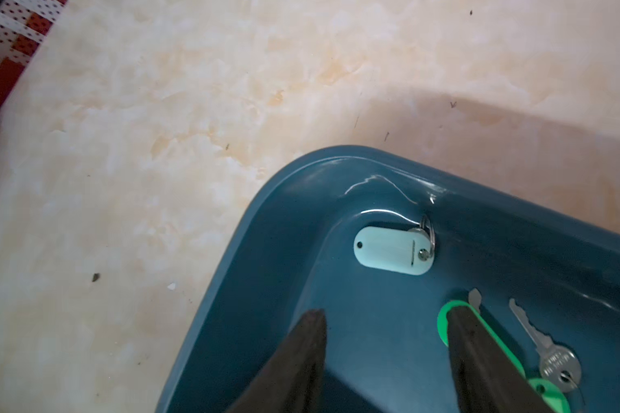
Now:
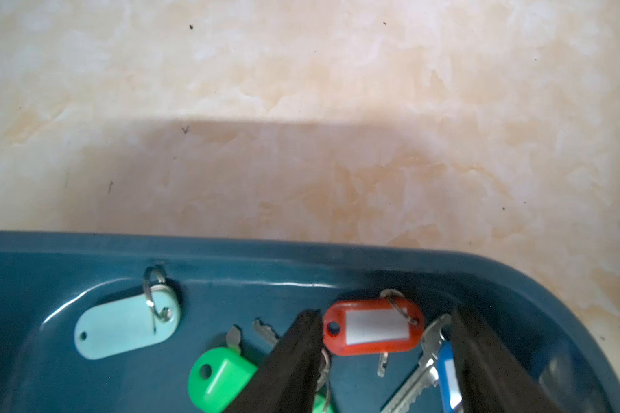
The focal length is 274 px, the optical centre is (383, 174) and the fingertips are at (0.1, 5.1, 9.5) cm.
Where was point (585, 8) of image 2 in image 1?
out of view
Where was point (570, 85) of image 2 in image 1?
out of view
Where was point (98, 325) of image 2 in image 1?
[371, 242]
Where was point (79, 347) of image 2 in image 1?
[356, 252]
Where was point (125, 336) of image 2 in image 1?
[389, 258]
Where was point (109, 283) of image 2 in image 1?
[381, 212]
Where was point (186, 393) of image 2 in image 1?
[435, 327]
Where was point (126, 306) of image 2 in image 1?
[393, 235]
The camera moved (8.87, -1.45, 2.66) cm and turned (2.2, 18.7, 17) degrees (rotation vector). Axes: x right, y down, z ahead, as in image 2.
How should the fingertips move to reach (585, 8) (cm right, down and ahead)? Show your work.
Match in image 1: out of view, so can't triangulate
Estimated depth ≈ 18.1 cm
Right of the camera ≈ 13.3 cm
Down from the camera ≈ -10.3 cm
Offset = (right, down, depth) - fingertips = (13.3, -10.3, 18.1) - (0.1, 5.1, 9.5) = (13.2, -15.4, 8.6) cm
Between the fingers? no
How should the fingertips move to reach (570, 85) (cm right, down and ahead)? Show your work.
Match in image 1: out of view, so can't triangulate
Estimated depth ≈ 16.8 cm
Right of the camera ≈ 11.5 cm
Down from the camera ≈ -5.1 cm
Offset = (right, down, depth) - fingertips = (11.5, -5.1, 16.8) - (0.1, 5.1, 9.5) = (11.4, -10.2, 7.3) cm
Between the fingers? no
